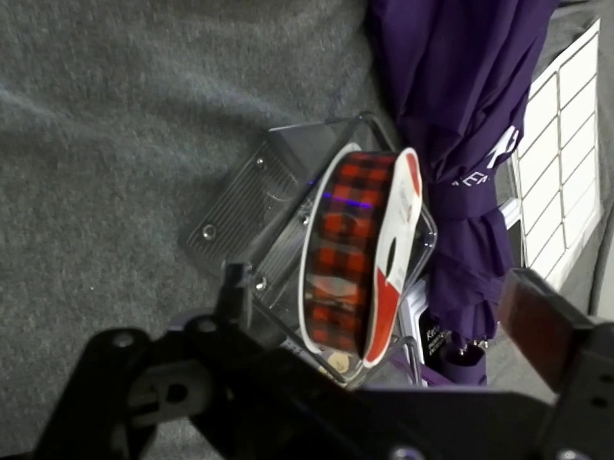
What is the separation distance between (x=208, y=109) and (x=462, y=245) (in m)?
0.209

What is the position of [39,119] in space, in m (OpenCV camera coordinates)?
(-0.108, -0.045, 0.187)

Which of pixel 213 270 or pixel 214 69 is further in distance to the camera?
pixel 213 270

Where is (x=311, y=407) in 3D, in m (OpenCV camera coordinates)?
(0.001, 0.031, 0.082)

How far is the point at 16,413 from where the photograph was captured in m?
0.204

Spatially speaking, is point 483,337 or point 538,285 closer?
point 538,285

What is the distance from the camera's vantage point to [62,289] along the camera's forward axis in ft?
0.678

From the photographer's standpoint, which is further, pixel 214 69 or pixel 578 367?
pixel 214 69

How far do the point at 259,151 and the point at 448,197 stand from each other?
5.94 inches

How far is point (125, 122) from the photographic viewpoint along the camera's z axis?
0.693 feet

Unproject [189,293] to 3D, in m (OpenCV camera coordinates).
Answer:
(-0.064, 0.035, 0.252)

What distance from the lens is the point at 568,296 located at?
28.39 inches

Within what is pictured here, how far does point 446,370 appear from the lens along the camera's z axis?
1.323ft

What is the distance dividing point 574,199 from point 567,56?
7.66 inches

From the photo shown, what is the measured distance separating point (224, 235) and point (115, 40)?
11.0 cm

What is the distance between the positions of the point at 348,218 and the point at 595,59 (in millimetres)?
572

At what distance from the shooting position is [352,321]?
175 millimetres

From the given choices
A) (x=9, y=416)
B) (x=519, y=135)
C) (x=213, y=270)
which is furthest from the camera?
(x=519, y=135)

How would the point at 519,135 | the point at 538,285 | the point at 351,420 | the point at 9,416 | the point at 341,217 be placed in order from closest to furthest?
the point at 351,420, the point at 538,285, the point at 341,217, the point at 9,416, the point at 519,135

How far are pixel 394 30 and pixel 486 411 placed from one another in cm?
24.5

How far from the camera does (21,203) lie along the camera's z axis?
189 mm

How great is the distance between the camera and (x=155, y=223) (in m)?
0.231

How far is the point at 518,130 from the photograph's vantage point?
0.322 meters
